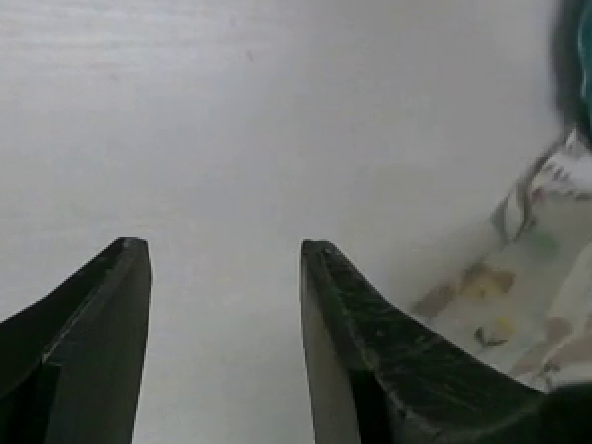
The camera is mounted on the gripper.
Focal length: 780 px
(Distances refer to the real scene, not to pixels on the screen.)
- Estimate the distance that separates the spot at pixel (174, 122) and the spot at pixel (266, 164).
- 5.9 centimeters.
- Estimate the camera's range to the spot at pixel (174, 122).
- 40.0 centimeters.
- Estimate the camera's range to the spot at pixel (351, 343).
- 9.4 centimeters.
- what depth is the spot at pixel (50, 237) at
- 37.1 centimeters.
- Checking: how far is the spot at pixel (266, 164) from my camera right now?
- 43.0 centimeters.
